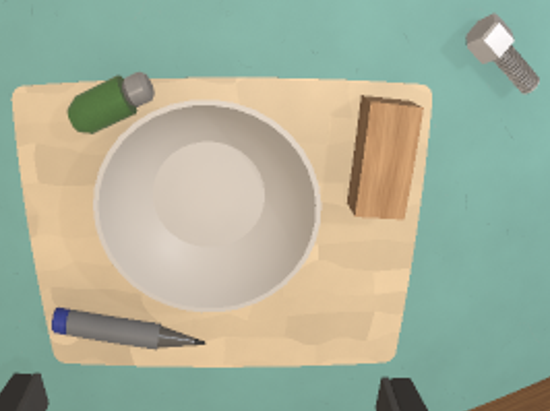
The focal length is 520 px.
Prompt: Depth comparison between the bolt at column 497, row 46 and the marker at column 118, row 329: which is farther?
Response: The marker.

Prompt: Could you work out the distance between the marker at column 118, row 329 and the bolt at column 497, row 46?
Response: 29 cm.

Prompt: Who's closer to the camera, pixel column 282, row 387 or the bowl at column 207, row 205?
Response: The bowl at column 207, row 205.

Prompt: Work out how much farther pixel column 468, row 391 lies from the camera than the plug at column 110, row 102 does.
Response: 13 cm.

Prompt: Find the depth of the block at column 383, row 157.
Response: 29 cm.

